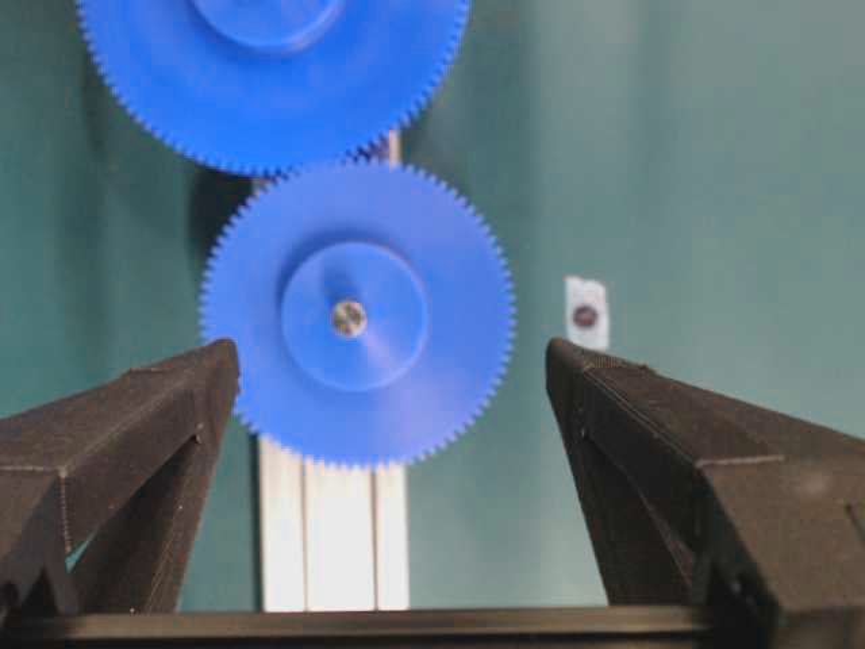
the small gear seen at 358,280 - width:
0.128 m
